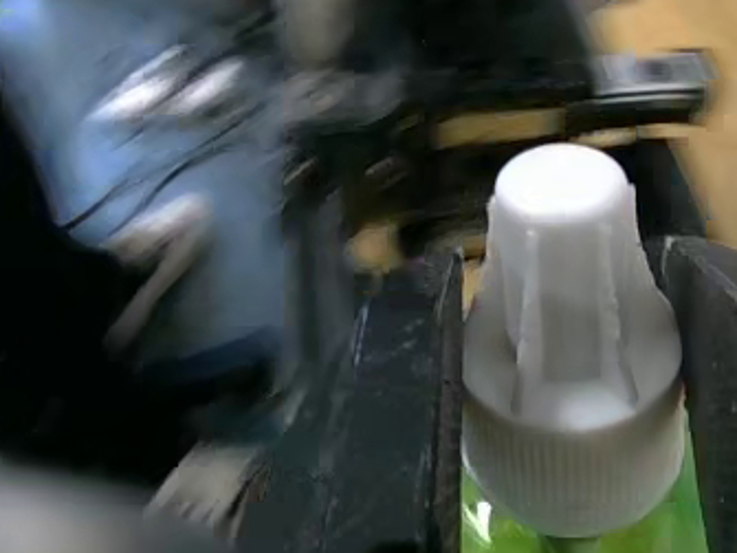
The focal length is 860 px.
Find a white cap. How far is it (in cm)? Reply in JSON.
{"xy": [575, 417], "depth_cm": 8.8}
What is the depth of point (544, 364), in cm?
8.9
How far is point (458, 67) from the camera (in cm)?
13.4
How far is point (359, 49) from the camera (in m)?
0.14
